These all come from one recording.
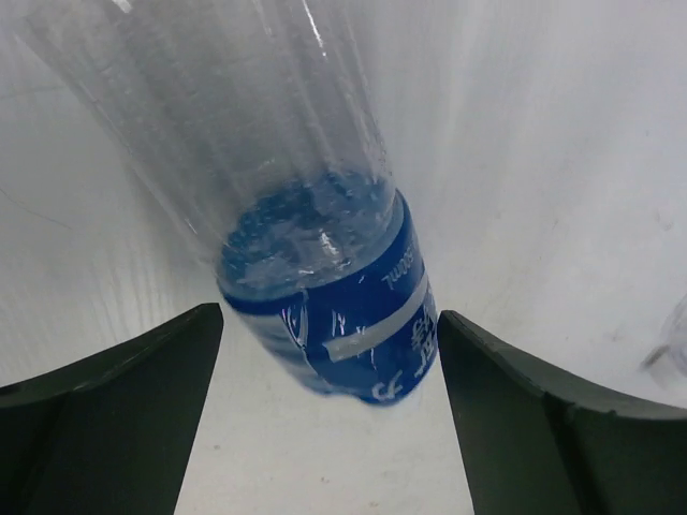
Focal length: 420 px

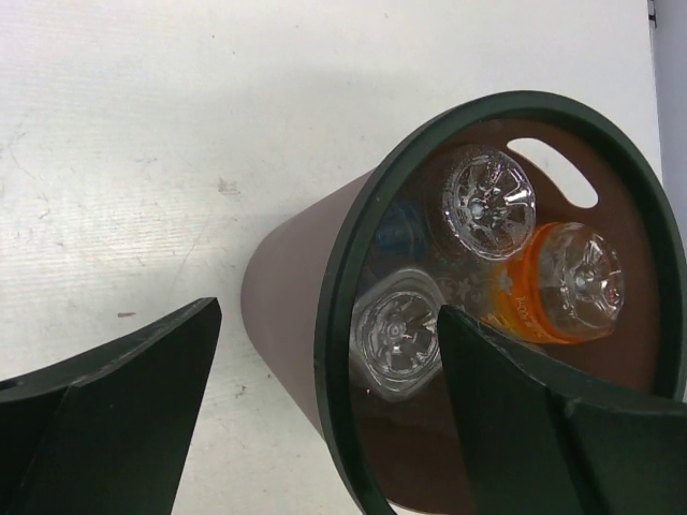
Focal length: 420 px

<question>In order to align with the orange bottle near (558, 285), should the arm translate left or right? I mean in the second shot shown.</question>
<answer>right</answer>
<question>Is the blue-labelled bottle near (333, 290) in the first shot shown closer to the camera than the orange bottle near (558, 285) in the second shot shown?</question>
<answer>yes</answer>
